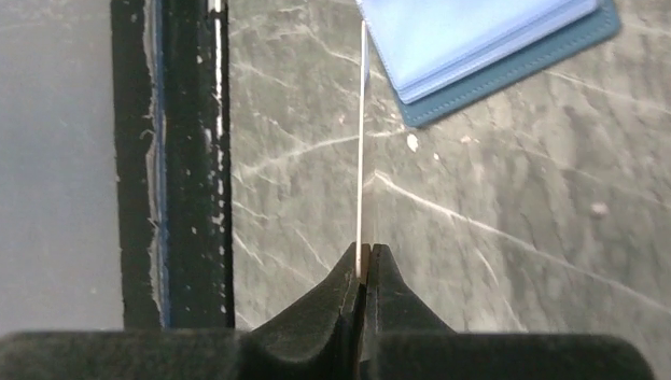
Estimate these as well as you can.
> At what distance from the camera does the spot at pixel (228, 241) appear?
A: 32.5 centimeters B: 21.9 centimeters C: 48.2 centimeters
A
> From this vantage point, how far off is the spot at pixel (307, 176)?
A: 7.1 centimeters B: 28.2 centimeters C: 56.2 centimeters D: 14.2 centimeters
B
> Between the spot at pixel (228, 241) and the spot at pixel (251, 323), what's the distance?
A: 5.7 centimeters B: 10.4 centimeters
A
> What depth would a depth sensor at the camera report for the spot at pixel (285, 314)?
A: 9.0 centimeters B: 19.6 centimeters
A
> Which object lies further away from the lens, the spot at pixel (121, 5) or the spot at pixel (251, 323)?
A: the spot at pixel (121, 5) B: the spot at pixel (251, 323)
A
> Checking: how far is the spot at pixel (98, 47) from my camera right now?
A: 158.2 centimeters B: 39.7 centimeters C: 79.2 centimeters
B
